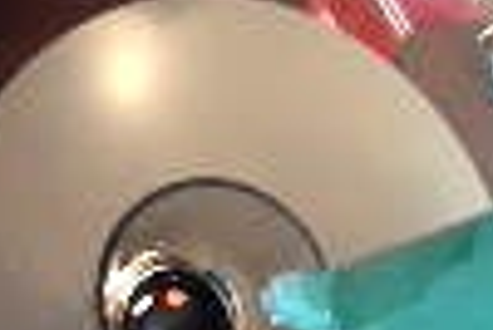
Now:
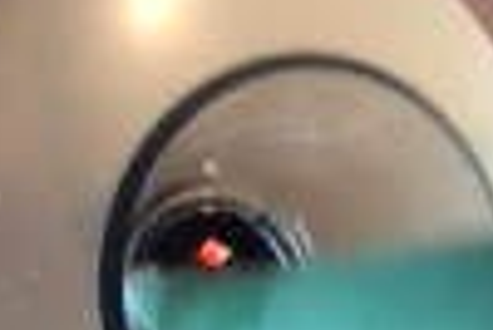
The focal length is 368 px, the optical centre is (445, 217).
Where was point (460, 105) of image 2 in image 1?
[395, 160]
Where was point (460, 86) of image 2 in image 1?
[394, 142]
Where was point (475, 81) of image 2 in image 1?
[409, 136]
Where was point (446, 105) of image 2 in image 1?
[380, 162]
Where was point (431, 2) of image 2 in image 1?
[363, 71]
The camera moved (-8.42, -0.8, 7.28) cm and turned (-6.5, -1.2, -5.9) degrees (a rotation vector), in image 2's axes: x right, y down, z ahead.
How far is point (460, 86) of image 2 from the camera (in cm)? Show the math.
In image 1: (394, 142)
Lens distortion: too large to triangulate
Depth ≈ 56.4 cm
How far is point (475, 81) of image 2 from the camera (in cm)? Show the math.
In image 1: (409, 136)
Lens distortion: too large to triangulate
Depth ≈ 59.6 cm
